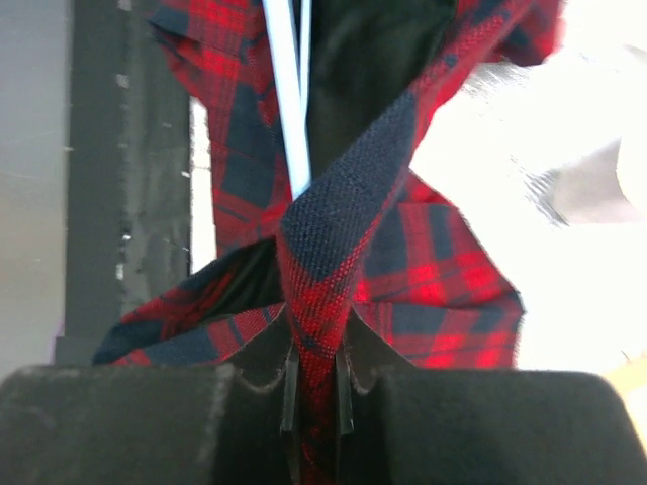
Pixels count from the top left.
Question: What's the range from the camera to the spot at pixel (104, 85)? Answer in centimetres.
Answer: The spot at pixel (104, 85) sits about 37.8 centimetres away.

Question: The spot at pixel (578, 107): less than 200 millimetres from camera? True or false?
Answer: False.

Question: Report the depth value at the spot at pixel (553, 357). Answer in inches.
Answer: Roughly 14.4 inches from the viewpoint.

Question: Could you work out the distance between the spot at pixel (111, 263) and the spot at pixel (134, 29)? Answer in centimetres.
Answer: 22.6 centimetres

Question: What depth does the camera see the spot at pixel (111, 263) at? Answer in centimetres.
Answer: Close to 37.5 centimetres.

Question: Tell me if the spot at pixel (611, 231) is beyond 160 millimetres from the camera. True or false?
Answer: True.

